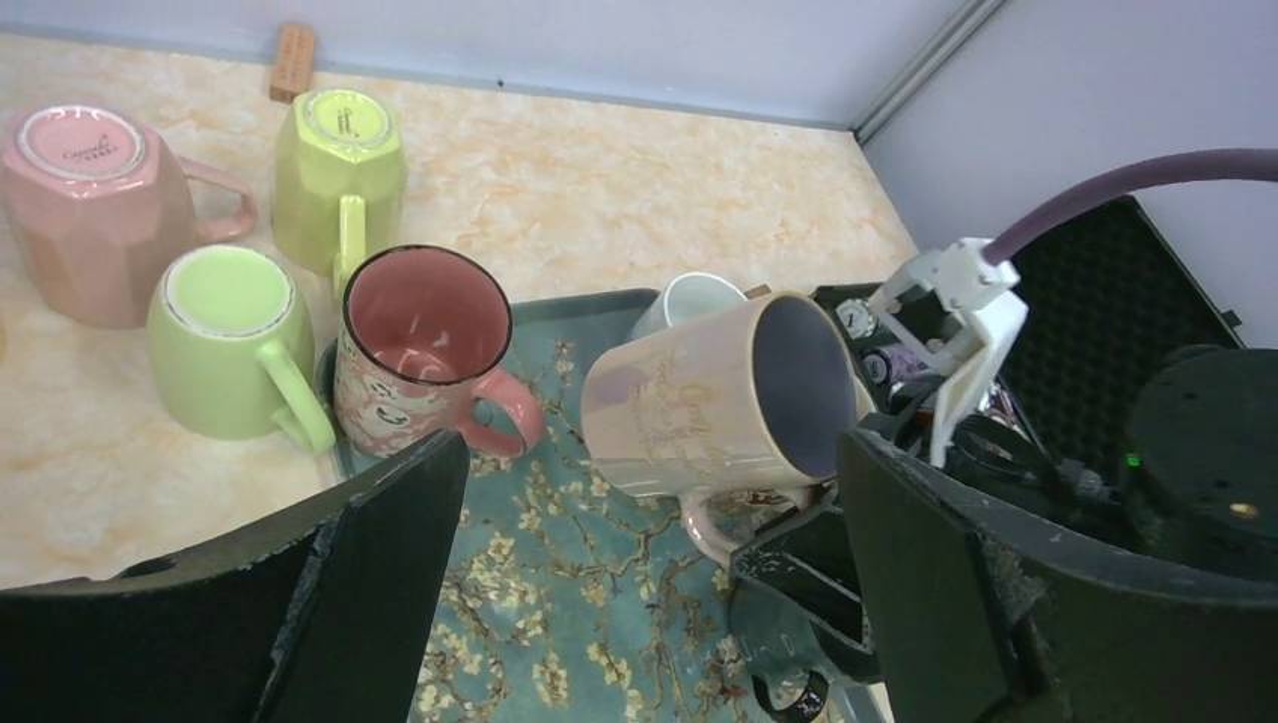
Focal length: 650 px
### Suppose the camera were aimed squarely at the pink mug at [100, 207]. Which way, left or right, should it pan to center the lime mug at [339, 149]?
Right

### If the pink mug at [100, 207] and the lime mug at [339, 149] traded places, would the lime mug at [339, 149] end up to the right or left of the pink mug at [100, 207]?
Left

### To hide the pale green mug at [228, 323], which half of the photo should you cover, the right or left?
Left

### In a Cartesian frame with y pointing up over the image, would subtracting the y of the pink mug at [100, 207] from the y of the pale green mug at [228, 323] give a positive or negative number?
Negative

